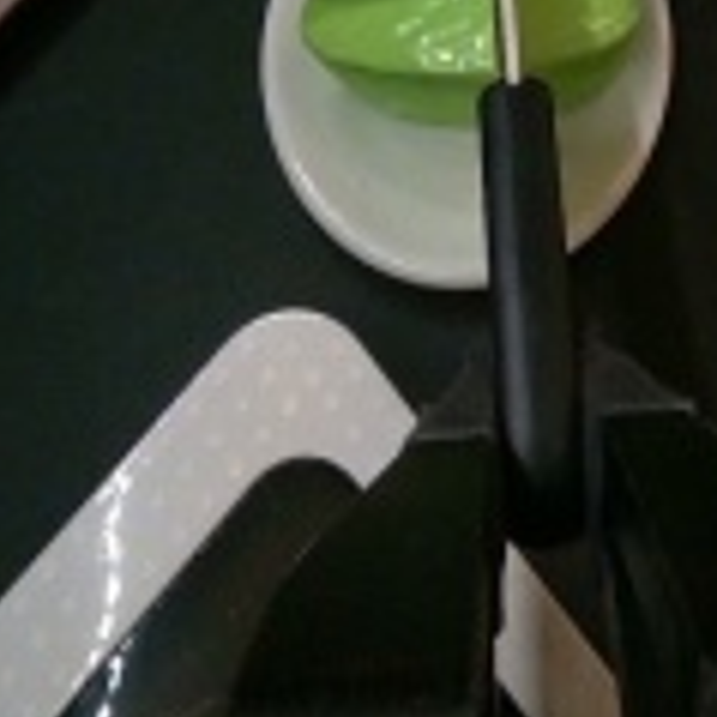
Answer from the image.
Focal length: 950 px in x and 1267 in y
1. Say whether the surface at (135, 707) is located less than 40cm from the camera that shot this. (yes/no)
Yes
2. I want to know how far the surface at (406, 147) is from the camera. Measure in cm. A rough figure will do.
Looks like 22cm.
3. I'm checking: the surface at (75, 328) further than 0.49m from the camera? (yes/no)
No
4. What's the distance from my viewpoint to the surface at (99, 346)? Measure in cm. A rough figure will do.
I'd say 23cm.
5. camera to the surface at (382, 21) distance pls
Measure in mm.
The camera is 189mm from the surface at (382, 21).
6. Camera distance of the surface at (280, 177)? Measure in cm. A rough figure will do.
It's 24cm away.
